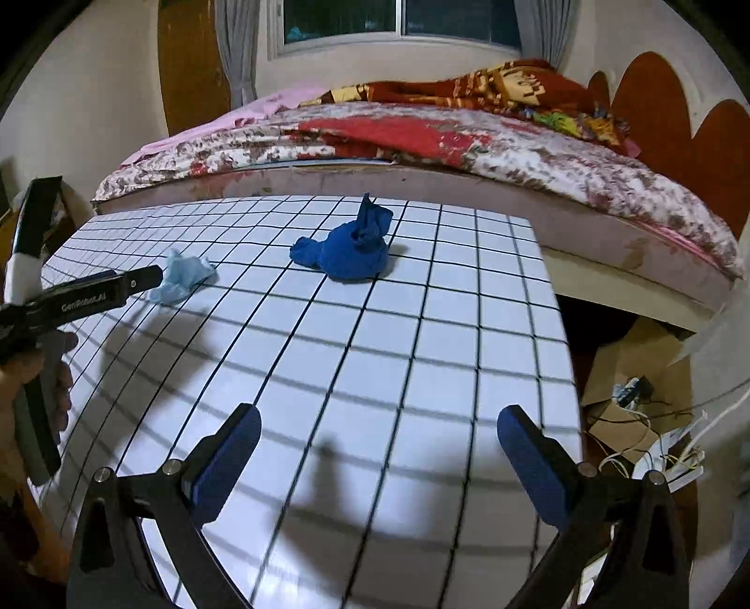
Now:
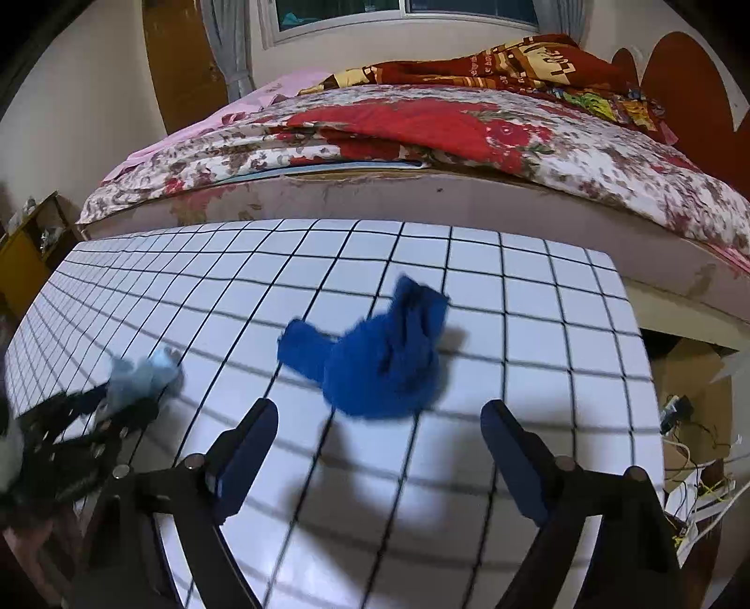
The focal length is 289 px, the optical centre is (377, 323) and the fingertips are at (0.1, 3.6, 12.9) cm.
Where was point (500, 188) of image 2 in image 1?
[447, 177]
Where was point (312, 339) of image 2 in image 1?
[312, 244]
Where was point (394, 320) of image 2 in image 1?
[361, 216]
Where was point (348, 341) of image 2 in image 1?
[336, 232]
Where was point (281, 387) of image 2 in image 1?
[289, 273]
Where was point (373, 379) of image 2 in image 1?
[349, 245]
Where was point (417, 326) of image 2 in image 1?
[373, 219]
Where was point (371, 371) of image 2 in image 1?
[348, 242]
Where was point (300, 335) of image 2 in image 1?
[305, 242]
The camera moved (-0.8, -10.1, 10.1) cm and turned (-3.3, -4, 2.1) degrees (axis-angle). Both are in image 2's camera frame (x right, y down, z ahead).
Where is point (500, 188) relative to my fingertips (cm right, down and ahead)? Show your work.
Match in image 1: (447, 177)
Lens distortion: too large to triangulate
Depth by eye ≈ 26.1 cm
Right of the camera ≈ 12.9 cm
Down from the camera ≈ -14.2 cm
Offset = (right, down, depth) - fingertips = (12.9, -14.2, 26.1) - (0.1, 3.6, 12.9) = (12.8, -17.8, 13.2) cm
Between the fingers? no
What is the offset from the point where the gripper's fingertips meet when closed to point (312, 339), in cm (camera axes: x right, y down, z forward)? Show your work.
Match in image 1: (312, 244)
Lens distortion: small
Corrected for the turn = (312, 244) rotated by (3.3, 4, -2.1) degrees = (329, 229)
Parallax in y = 229 - 339 = -110 px
Pixels from centre = 229 - 323 = -94 px
Depth = (focal length * move down - pixels from centre * move ahead) / parallax = (289 * (-10.1) - (-94) * 10.1) / (-110) = (-2918.9 - (-949.4)) / (-110) = -1969.5 / (-110) = 17.9 cm
Right of the camera = (x - centre x) * depth / focal length = (312 - 377) * 17.9 / 289 = -4.0 cm
Down from the camera = (y - centre y) * depth / focal length = (339 - 323) * 17.9 / 289 = 1.0 cm
Offset = (right, down, depth) - fingertips = (-4.0, 1.0, 17.9) - (0.1, 3.6, 12.9) = (-4.1, -2.6, 5.0) cm
Between the fingers? no
